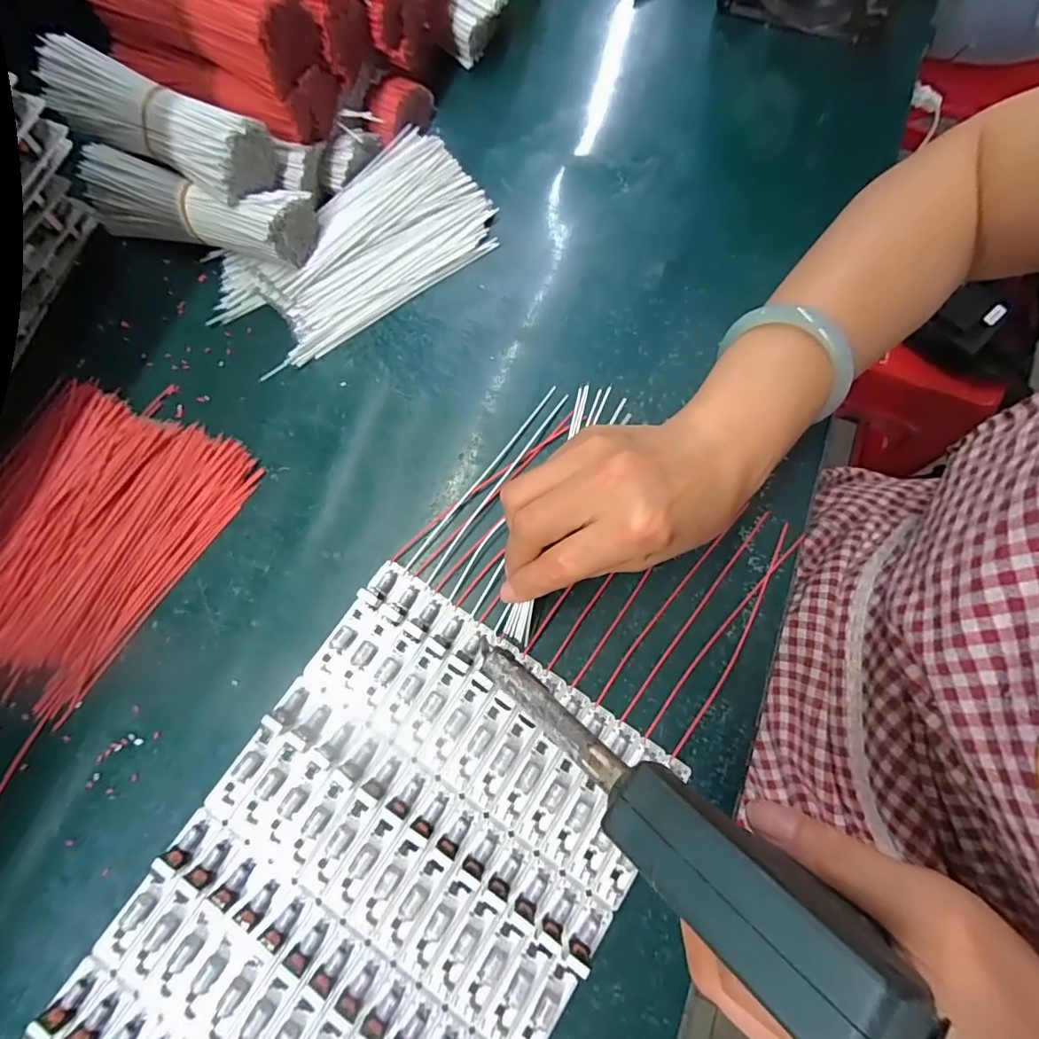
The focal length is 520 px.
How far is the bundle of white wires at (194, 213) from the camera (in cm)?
31.8
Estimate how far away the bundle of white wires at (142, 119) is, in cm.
31.0
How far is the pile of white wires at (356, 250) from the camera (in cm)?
33.2
